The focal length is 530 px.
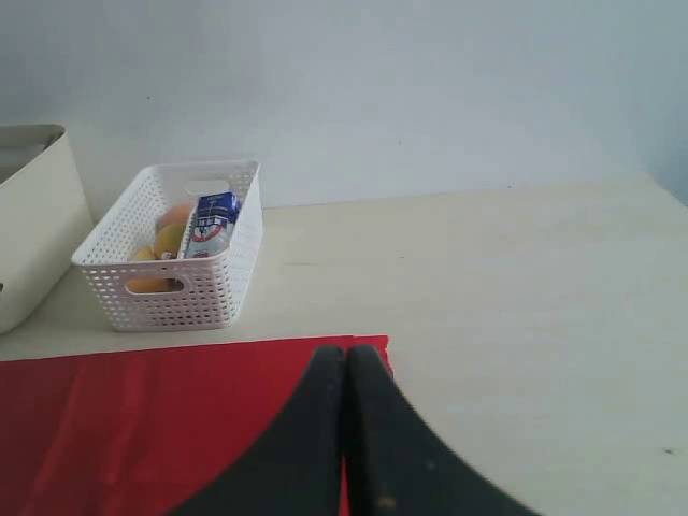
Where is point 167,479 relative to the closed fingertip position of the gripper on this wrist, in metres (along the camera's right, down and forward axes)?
(-0.122, 0.137, 0.253)

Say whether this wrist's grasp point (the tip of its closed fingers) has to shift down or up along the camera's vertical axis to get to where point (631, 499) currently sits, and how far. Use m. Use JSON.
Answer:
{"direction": "down", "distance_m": 0.137}

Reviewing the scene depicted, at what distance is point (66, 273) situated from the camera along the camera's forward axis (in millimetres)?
613

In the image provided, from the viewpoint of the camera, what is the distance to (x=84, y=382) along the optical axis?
0.457 meters

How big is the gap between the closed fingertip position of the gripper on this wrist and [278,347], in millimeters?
363

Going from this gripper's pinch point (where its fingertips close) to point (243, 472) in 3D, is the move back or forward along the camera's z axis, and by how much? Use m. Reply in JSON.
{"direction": "back", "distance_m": 0.051}

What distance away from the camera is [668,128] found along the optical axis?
0.667 meters

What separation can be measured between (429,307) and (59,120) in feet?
1.613

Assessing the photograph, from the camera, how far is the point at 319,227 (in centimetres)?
66.0

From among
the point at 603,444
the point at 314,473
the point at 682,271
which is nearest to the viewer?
the point at 314,473

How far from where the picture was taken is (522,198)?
68.3 centimetres

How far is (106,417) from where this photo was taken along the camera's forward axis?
42.3cm

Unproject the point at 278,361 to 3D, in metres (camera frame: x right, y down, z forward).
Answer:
(-0.055, 0.107, 0.459)

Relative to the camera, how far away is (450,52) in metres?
0.606

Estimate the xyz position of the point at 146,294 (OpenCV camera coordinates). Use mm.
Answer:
(-180, 52, 490)

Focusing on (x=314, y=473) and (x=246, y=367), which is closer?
(x=314, y=473)

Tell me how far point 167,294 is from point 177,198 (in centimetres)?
20.7

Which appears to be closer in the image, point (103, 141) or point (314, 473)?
point (314, 473)

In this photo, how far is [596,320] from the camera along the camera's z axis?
485 mm

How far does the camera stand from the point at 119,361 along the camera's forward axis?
47.2cm

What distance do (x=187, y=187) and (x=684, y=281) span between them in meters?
0.553

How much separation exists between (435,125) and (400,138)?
4.6cm

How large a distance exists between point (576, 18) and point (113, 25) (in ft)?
1.665

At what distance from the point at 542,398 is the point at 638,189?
0.389 metres

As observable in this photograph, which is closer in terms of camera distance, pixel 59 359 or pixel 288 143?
pixel 59 359

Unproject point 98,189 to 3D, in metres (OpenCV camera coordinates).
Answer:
(-0.319, -0.063, 0.699)

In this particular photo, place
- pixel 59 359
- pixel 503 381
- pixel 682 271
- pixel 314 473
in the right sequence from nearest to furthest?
pixel 314 473 → pixel 503 381 → pixel 59 359 → pixel 682 271
